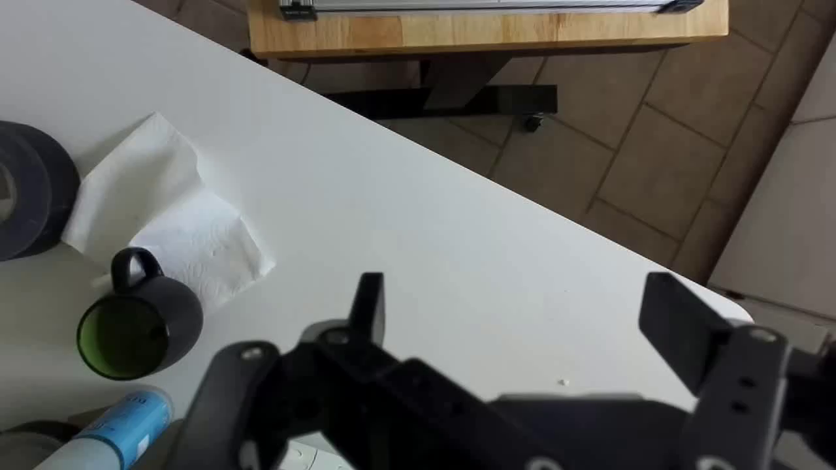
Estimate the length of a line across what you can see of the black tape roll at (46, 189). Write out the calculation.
Physical size ~ 13.9 cm
Edges: (40, 130), (40, 252)
Size in pixels = 252 - 130 = 122 px
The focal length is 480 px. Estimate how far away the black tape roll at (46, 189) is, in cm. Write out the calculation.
Depth = focal length * physical size / size in pixels = 480 * 13.9 / 122 = 54.7 cm
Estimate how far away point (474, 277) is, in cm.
61.7
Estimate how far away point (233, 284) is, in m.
0.591
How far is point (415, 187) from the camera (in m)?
0.601
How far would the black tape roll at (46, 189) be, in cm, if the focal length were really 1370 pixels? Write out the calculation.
Depth = focal length * physical size / size in pixels = 1370 * 13.9 / 122 = 156.1 cm
